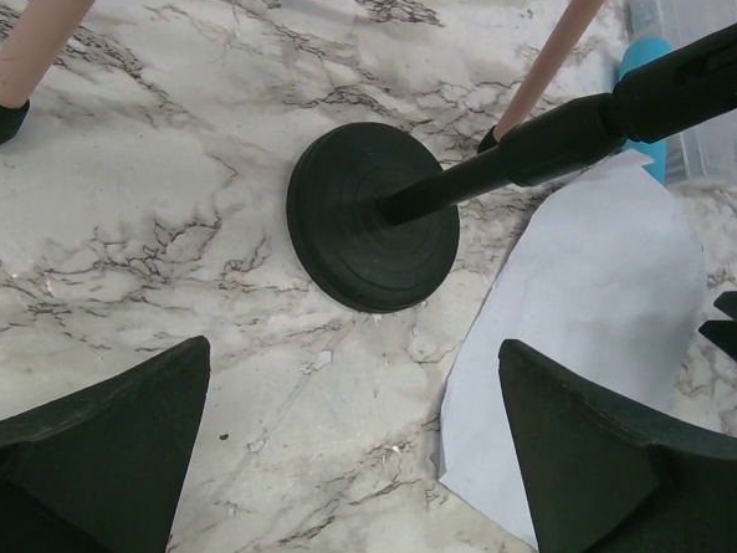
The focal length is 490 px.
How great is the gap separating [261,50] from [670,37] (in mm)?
394

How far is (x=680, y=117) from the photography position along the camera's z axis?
14.0cm

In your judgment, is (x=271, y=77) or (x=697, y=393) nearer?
(x=271, y=77)

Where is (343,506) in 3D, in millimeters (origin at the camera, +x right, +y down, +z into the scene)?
(-13, 121, 253)

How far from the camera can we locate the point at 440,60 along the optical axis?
33.4 cm

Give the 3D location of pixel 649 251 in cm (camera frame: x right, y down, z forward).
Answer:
(22.6, -2.0, 38.6)

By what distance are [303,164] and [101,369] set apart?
0.136 metres

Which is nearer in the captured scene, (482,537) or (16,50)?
(16,50)

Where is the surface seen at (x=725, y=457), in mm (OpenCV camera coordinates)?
(43, 22, 57)

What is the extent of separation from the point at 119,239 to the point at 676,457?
21.9cm

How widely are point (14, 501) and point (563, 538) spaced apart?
0.322ft

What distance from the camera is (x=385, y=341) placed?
28.0 cm

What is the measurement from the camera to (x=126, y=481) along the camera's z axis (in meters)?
0.099

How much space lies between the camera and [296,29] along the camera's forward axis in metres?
0.278

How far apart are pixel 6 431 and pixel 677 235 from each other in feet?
1.488

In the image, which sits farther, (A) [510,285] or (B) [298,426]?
(A) [510,285]

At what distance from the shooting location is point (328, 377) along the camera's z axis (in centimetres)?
25.9

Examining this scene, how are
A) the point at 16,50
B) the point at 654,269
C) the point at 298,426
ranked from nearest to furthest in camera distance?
1. the point at 16,50
2. the point at 298,426
3. the point at 654,269

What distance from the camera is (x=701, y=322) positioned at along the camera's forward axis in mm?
470

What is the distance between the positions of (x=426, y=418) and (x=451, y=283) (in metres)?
0.085

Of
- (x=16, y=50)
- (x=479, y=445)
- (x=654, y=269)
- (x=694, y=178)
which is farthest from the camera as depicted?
(x=694, y=178)

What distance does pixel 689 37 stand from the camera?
0.463 m

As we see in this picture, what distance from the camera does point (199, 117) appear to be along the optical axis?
0.242 m
